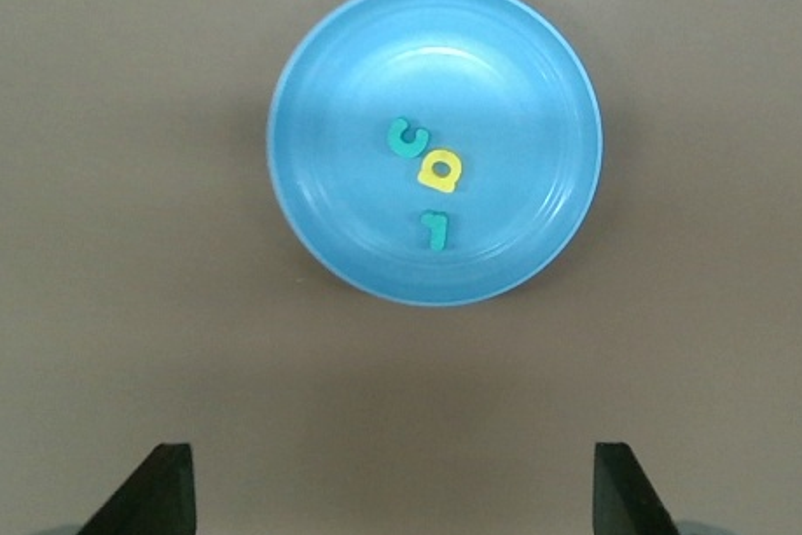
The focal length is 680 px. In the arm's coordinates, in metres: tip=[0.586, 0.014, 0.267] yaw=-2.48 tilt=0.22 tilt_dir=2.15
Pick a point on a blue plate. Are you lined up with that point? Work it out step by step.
Blue plate: pixel (547, 65)
Spot straight below the gripper: (428, 169)
Offset right in the picture ≈ 0.072 m
Offset up in the picture ≈ 0.062 m
Picture right, in the arm's axes = (cos(yaw), sin(yaw)) = (cos(-2.48), sin(-2.48)) = (-0.789, -0.614)
Picture up, in the arm's axes = (-sin(yaw), cos(yaw)) = (0.614, -0.789)
Move = offset right · picture right + offset up · picture up = 0.072 · (-0.789, -0.614) + 0.062 · (0.614, -0.789) = (-0.019, -0.093) m
Goal = tip + move = (0.586, 0.014) + (-0.019, -0.093) = (0.567, -0.079) m
Distance to move = √((-0.019)² + (-0.093)²) = 0.095 m
Lined up (within 0.02 m)? 0.095 ≥ 0.02, so no
